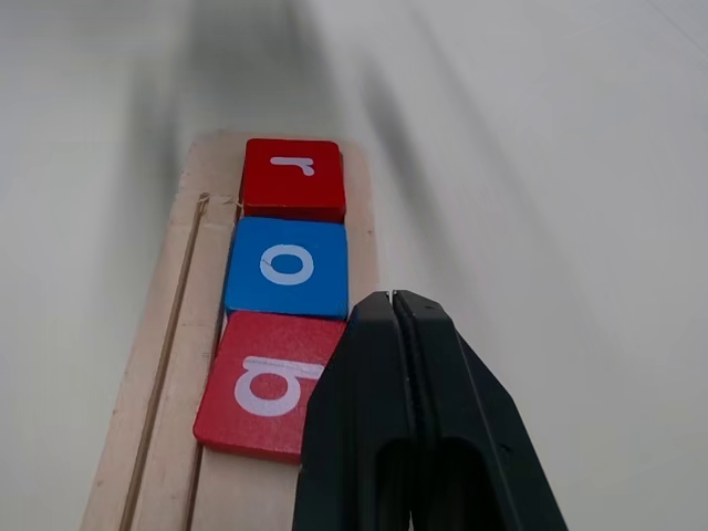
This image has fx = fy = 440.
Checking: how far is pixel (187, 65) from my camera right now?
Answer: 18.3 cm
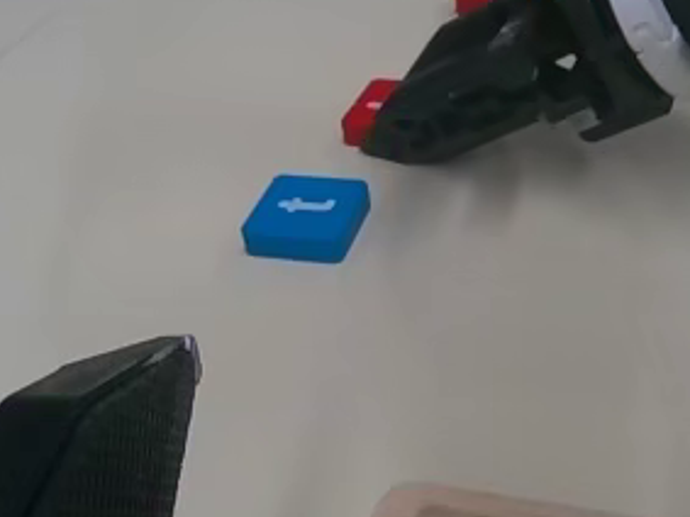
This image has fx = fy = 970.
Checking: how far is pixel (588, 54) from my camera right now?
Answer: 25.8 cm
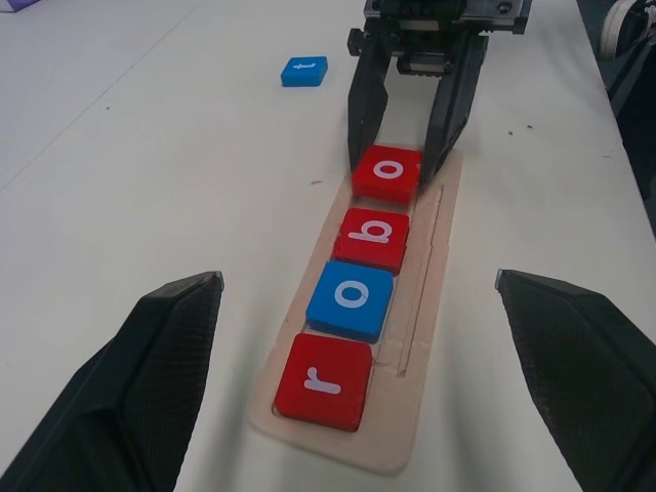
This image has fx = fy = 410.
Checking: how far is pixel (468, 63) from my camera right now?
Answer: 19.2 cm
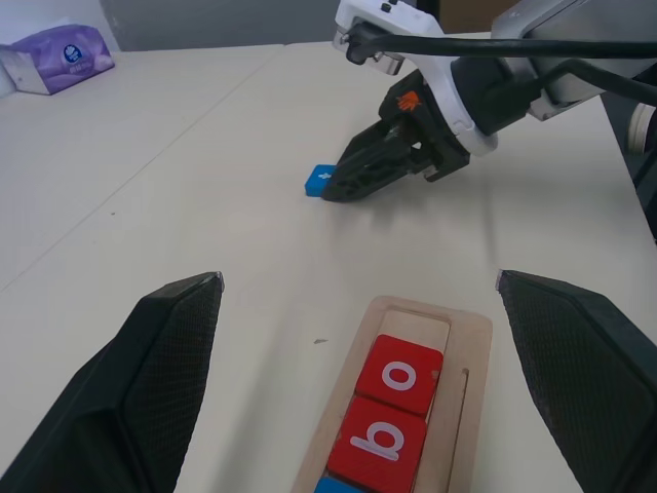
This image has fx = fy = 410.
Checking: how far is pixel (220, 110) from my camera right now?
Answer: 44.6 cm
